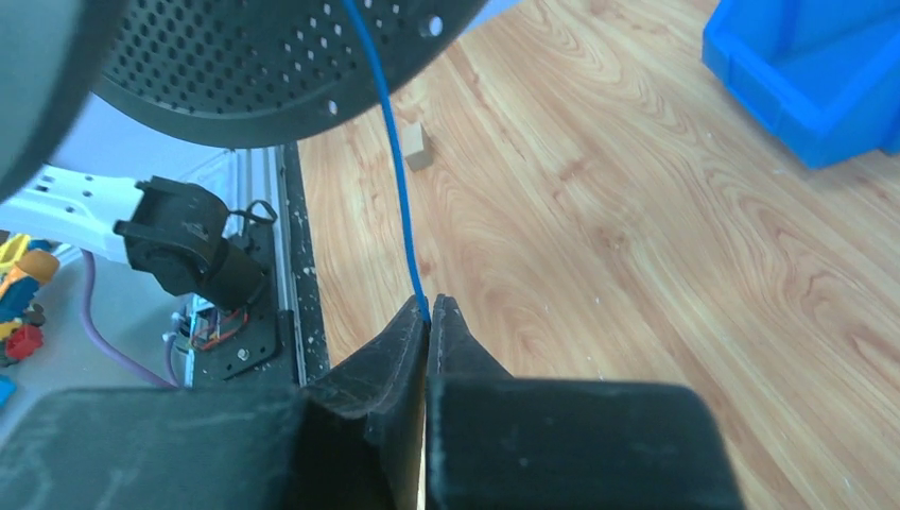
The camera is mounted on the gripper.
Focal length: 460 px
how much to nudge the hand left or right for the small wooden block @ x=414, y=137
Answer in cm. Left 3.0 cm.
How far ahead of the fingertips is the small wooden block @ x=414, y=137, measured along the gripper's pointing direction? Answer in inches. 13.6 in.
